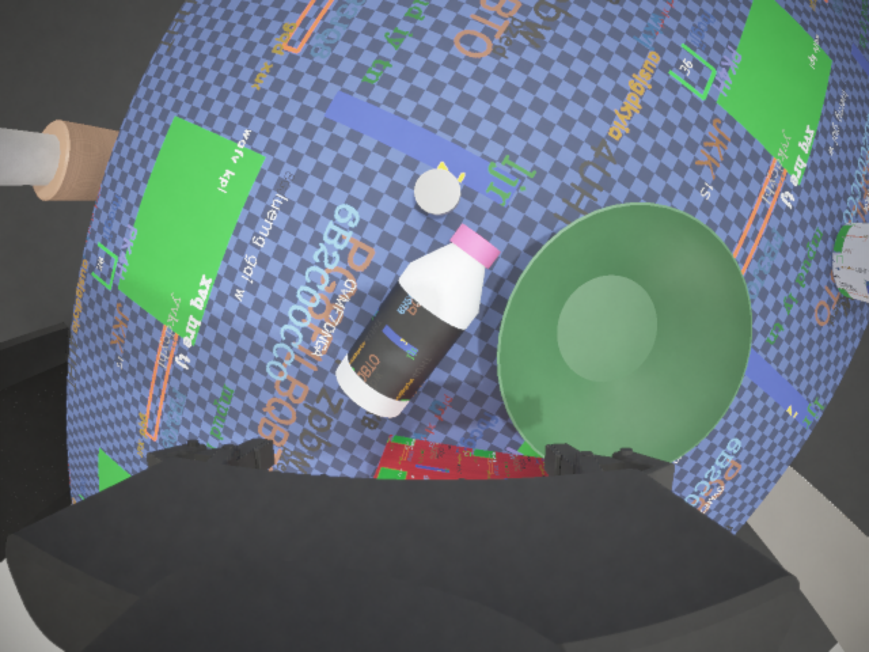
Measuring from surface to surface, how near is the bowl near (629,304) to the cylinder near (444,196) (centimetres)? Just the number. 6.5
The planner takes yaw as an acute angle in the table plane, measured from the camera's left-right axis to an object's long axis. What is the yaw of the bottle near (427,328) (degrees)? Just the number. 54
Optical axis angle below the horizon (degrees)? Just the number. 76
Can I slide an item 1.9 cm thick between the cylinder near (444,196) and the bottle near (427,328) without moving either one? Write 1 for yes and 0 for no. 0
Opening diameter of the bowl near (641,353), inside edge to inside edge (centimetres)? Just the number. 17.4
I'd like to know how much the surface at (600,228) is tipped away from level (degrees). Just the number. 55
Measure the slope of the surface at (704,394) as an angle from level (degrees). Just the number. 55
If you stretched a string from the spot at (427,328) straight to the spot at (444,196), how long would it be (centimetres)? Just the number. 8.5
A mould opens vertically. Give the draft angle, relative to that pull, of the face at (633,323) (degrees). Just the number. 90
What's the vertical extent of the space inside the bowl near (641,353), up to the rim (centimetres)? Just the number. 6.0
